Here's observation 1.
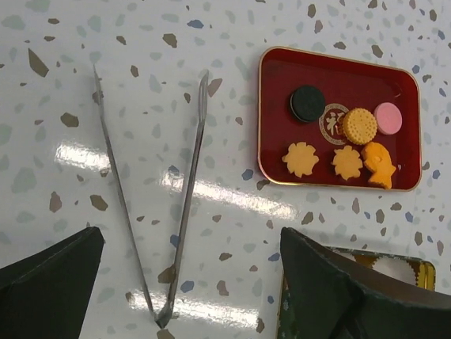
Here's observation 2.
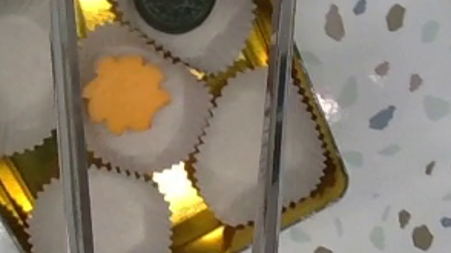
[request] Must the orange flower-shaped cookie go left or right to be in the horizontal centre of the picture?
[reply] Right
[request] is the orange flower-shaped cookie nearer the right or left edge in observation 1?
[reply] Right
